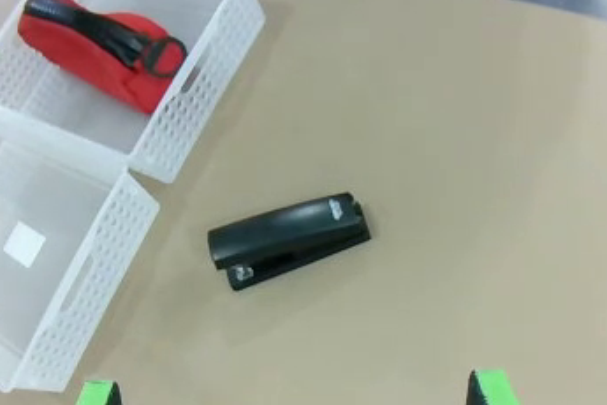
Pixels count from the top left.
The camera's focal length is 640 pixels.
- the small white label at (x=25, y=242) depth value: 62 centimeters
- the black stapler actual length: 11 centimeters
